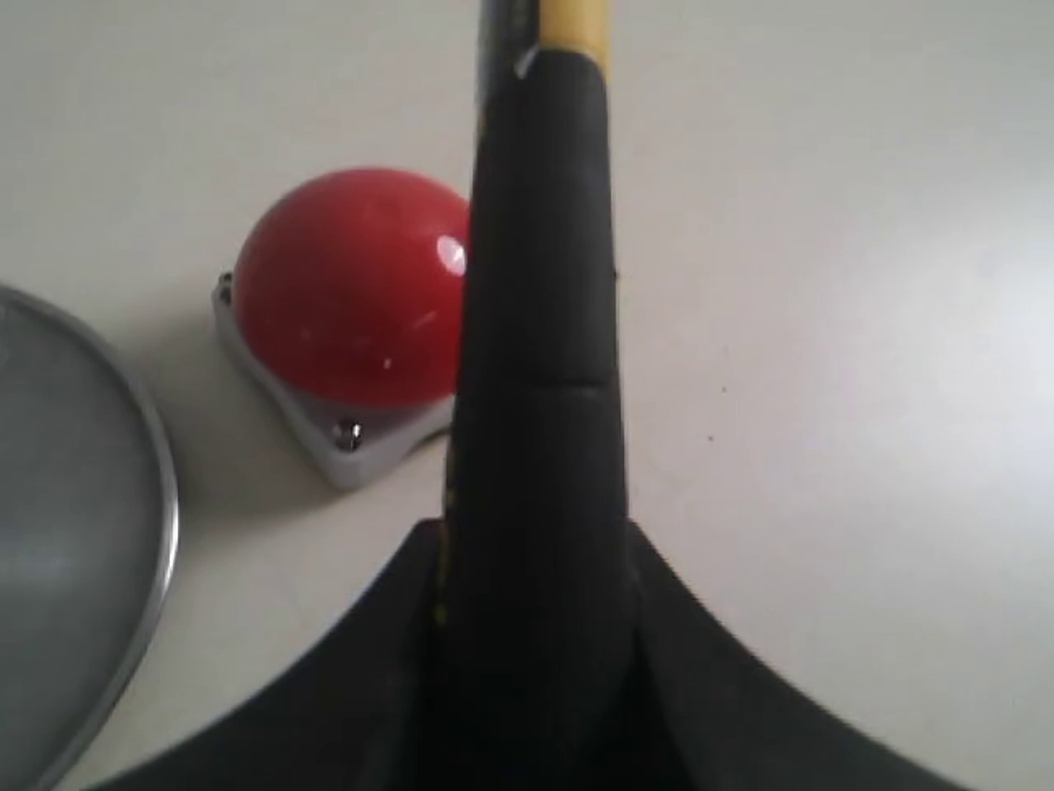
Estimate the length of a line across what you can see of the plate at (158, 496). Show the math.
Physical size ~ 12.8 cm
Edges: (88, 330), (88, 745)
Size in the image = 745 - 330 = 415 px
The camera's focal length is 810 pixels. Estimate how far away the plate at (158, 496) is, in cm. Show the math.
Depth = focal length * physical size / size in the image = 810 * 12.8 / 415 = 25.0 cm
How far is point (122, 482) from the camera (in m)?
0.25
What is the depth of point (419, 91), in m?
0.38
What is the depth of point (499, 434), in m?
0.08
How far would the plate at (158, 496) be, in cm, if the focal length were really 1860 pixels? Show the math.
Depth = focal length * physical size / size in the image = 1860 * 12.8 / 415 = 57.4 cm
